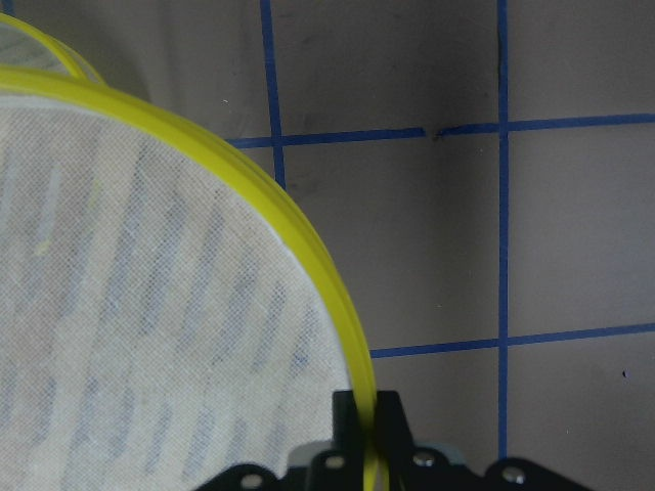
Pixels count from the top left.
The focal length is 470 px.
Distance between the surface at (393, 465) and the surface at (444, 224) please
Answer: 16.1 inches
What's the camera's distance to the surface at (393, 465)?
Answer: 4.6 inches
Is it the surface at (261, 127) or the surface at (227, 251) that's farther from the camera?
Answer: the surface at (261, 127)
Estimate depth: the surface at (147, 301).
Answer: 6.4 inches
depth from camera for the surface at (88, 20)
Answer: 17.6 inches
